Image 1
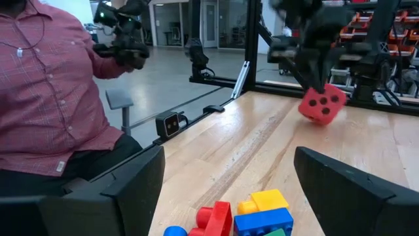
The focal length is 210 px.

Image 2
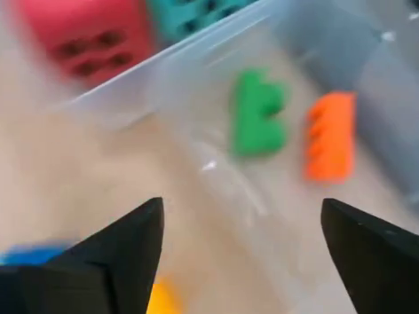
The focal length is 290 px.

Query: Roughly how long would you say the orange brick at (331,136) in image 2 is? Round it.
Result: 0.07 meters
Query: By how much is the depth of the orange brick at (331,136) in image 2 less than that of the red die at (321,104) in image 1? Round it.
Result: 0.26 meters
